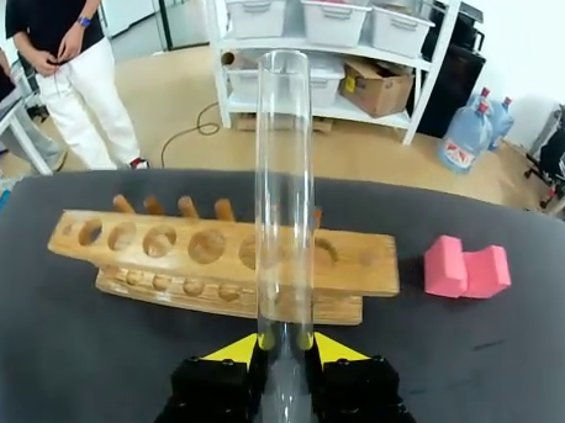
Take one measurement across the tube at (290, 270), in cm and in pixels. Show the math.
True size ≈ 2.0 cm
Endpoints: (257, 270), (311, 270)
Size in pixels = 311 - 257 = 54 px
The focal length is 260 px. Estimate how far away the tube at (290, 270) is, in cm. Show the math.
Distance from the camera = focal length * true size / size in pixels = 260 * 2.0 / 54 = 9.6 cm
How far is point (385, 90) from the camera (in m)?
1.157
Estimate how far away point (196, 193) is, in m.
0.260
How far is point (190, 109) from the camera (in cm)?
164.0
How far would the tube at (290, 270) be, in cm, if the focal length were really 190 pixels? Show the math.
Distance from the camera = focal length * true size / size in pixels = 190 * 2.0 / 54 = 7.0 cm
